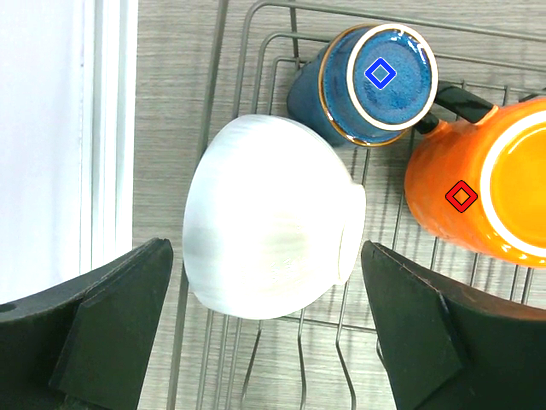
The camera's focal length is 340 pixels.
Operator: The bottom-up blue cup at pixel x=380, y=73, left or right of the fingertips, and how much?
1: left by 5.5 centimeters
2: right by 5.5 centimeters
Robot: 2
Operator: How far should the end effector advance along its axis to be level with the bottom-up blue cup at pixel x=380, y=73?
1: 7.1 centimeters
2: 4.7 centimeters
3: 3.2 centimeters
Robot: 1
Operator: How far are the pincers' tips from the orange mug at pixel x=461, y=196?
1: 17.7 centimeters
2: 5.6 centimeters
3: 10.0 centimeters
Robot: 3
